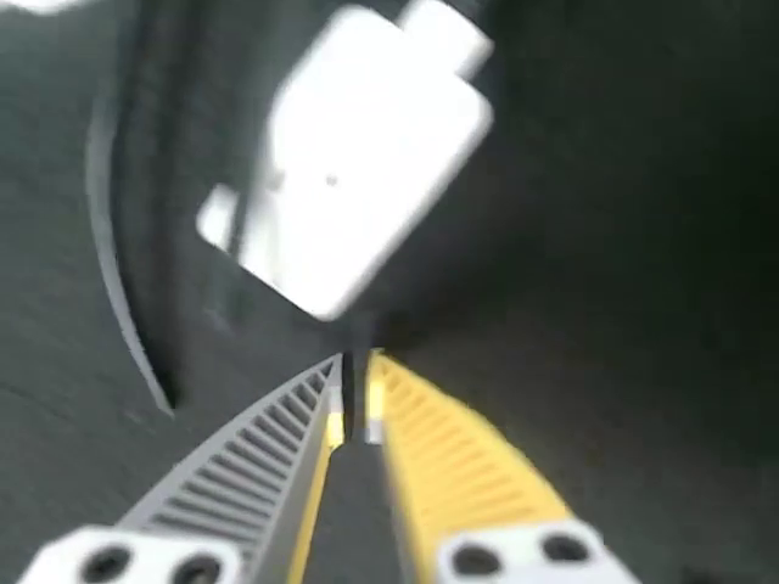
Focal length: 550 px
Q: longest dimension the white plastic socket block at (374, 124)
Roughly is fine.
A: 2 inches
Q: Could a parallel gripper set to 3 inches close around the white plastic socket block at (374, 124)? Write 1 for yes and 0 for no.
A: 1
Q: What's the depth to the white plastic socket block at (374, 124)? Roughly is fine.
A: 4 inches
